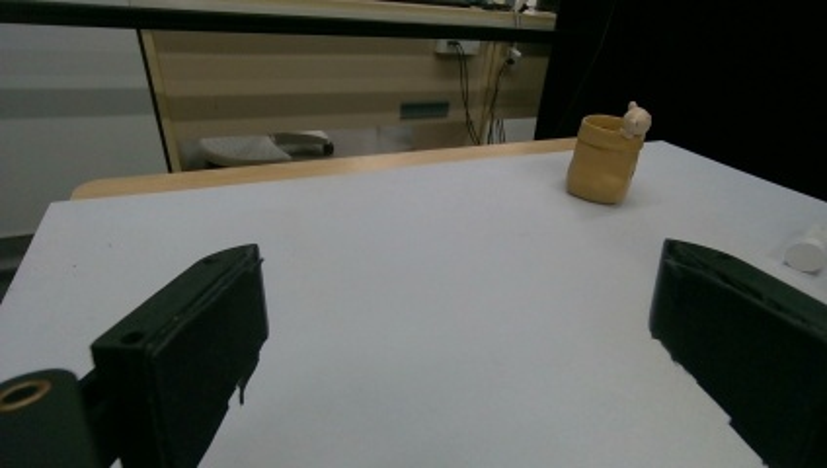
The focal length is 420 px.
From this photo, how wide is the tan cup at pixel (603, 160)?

About 6.1 cm.

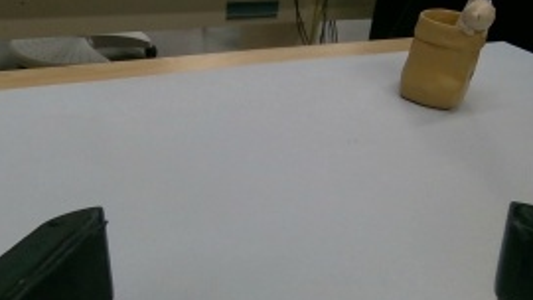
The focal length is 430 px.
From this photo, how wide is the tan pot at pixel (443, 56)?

About 6.1 cm.

